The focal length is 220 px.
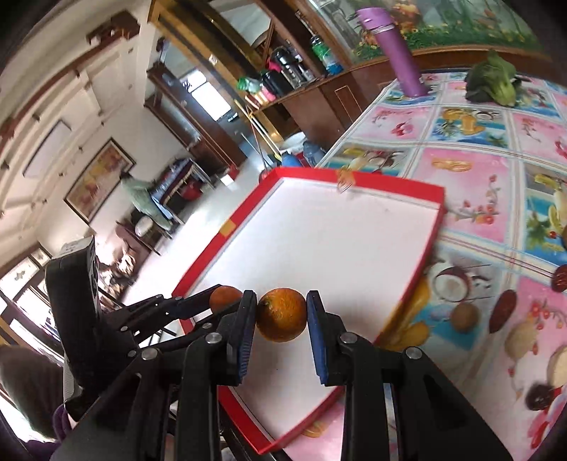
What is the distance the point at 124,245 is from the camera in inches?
139.33

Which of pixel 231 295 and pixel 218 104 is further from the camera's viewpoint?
pixel 218 104

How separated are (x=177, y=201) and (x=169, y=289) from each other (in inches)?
82.59

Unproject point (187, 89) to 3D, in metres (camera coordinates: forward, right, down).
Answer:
(2.743, -1.555, -2.495)

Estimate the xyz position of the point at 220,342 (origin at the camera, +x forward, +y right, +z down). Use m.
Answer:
(0.076, -0.024, 0.040)

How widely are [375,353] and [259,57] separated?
2374 millimetres

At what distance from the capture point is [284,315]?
0.112m

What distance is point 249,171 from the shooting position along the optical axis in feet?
10.001

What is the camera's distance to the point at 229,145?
3419mm

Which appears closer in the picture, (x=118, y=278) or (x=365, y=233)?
(x=365, y=233)

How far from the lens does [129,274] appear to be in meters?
3.472

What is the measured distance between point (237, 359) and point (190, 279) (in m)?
0.263

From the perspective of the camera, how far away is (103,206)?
3518 millimetres

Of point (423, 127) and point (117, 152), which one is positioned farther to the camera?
point (117, 152)

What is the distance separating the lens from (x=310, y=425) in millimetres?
119

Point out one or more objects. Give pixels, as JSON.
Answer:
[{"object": "counter", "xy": [471, 170]}]

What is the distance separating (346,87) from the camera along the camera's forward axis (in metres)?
1.117

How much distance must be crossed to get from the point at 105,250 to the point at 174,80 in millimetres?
3505
